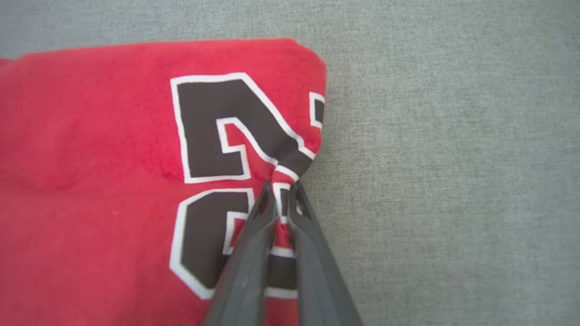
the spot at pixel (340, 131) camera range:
4.1 inches
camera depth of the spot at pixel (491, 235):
3.6 inches
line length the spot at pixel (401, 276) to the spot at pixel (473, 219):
1.5 inches
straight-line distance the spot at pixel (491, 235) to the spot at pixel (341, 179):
2.6 inches
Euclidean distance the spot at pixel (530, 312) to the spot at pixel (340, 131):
4.3 inches
